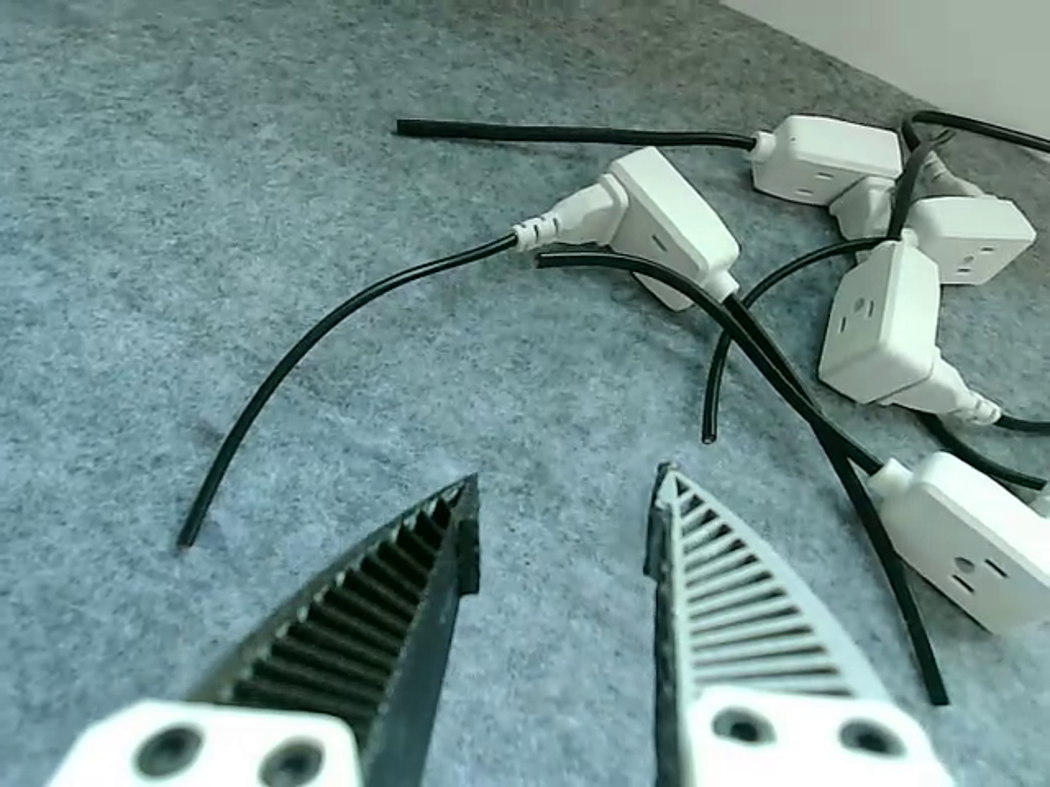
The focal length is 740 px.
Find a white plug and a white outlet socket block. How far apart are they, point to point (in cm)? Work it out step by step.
White plug: pixel (978, 545), depth ≈ 19.8 cm
White outlet socket block: pixel (972, 236), depth ≈ 26.7 cm
Difference across the image ≈ 10.4 cm
Depth difference = 26.7 − 19.8 = 6.9 cm
Straight-line distance = √(difference across the image² + depth difference²) = √(10.4² + 6.9²) = 12.5 cm
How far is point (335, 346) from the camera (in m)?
0.212
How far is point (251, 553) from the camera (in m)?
0.178
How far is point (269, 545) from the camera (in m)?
0.179
